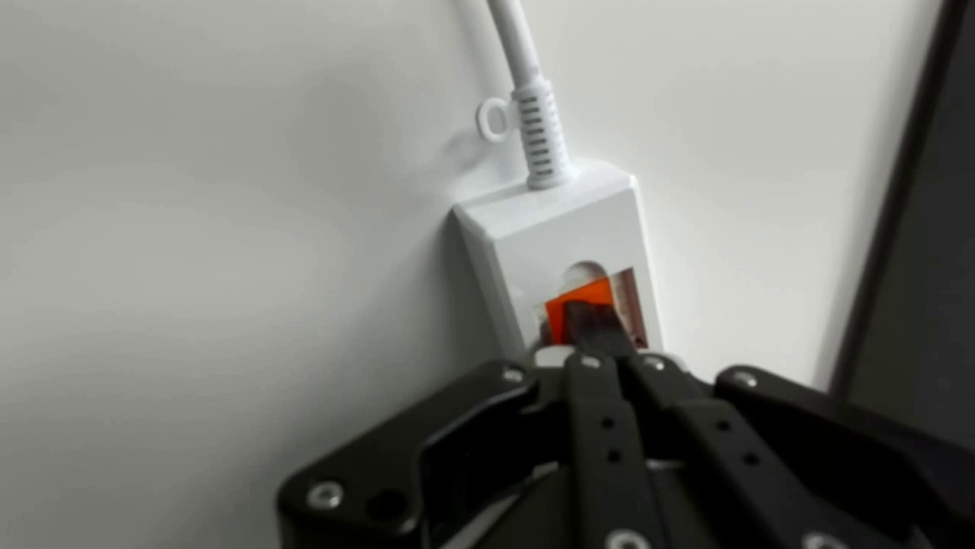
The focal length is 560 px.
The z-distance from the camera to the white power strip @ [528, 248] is 16 cm.
